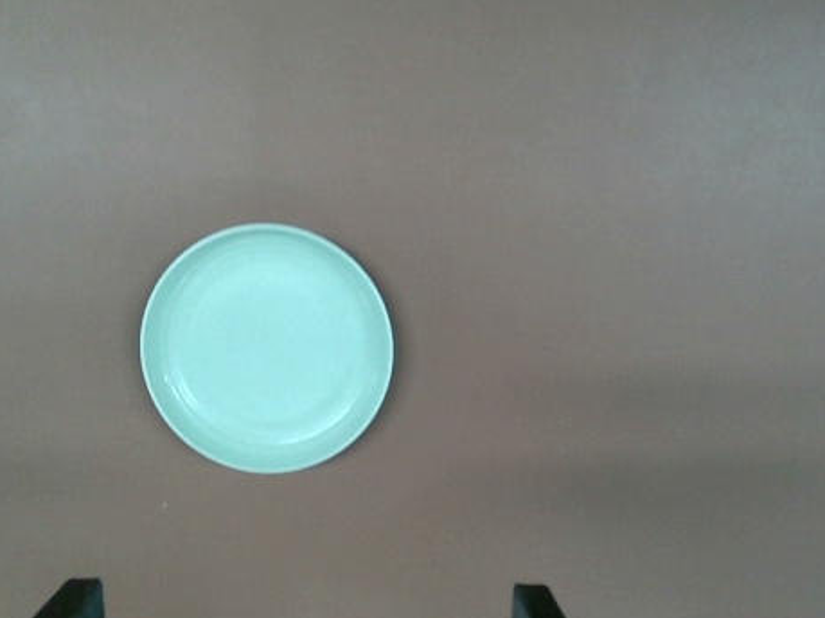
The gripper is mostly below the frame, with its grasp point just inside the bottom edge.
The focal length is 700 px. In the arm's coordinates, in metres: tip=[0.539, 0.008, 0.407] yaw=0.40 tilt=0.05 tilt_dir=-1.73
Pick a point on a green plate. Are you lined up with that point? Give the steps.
Green plate: pixel (266, 329)
Where the gripper would land: (356, 340)
Offset right in the image ≈ -0.071 m
Offset up in the image ≈ 0.008 m
Image right, in the arm's axes = (cos(yaw), sin(yaw)) = (cos(0.40), sin(0.40)) = (0.921, 0.389)
Image up, in the arm's axes = (-sin(yaw), cos(yaw)) = (-0.389, 0.921)
Move = offset right × image right + offset up × image up = -0.071 × (0.921, 0.389) + 0.008 × (-0.389, 0.921) = (-0.069, -0.020) m
New position = tip + move = (0.539, 0.008) + (-0.069, -0.020) = (0.470, -0.012) m
Distance to move = √((-0.069)² + (-0.020)²) = 0.072 m
Lined up (within 0.02 m)? 0.072 ≥ 0.02, so no
